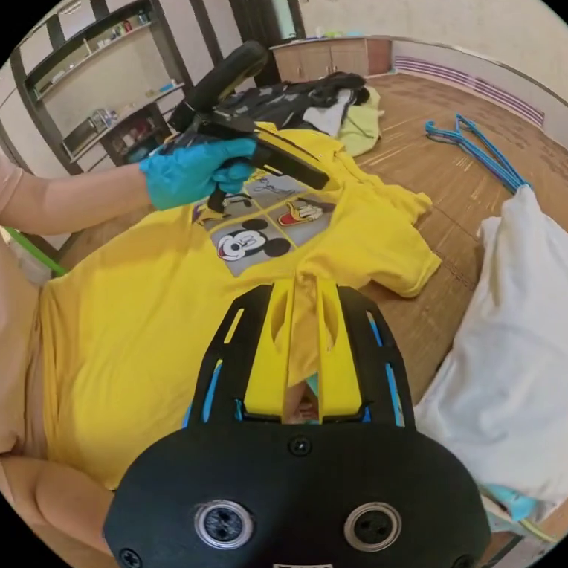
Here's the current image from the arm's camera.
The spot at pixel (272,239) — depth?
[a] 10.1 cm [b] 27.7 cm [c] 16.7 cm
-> b
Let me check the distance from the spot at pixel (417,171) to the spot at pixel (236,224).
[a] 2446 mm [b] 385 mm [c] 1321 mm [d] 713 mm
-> b
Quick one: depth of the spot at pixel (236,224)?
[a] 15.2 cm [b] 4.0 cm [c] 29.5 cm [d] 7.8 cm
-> c
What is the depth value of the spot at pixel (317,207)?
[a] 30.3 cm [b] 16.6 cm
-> a
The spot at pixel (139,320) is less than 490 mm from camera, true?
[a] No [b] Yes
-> b
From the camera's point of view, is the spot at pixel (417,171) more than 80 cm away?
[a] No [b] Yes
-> a
